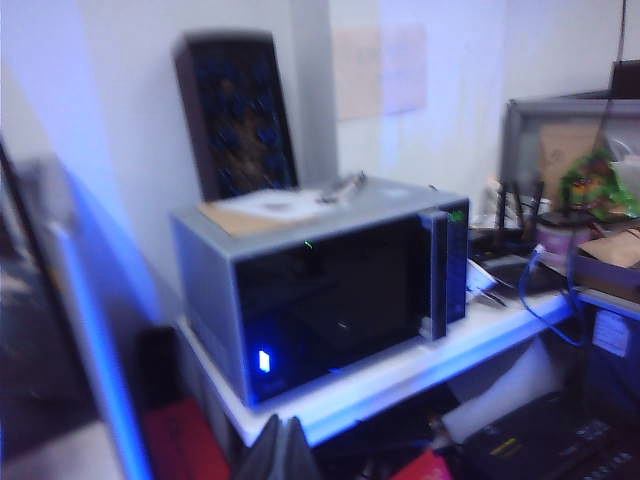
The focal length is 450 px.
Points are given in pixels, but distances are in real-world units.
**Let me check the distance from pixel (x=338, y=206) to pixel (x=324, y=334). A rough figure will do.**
23 cm.

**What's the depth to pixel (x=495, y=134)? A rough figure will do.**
140 cm.

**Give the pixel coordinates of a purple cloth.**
Not in frame.

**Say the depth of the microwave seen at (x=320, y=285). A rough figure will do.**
68 cm.

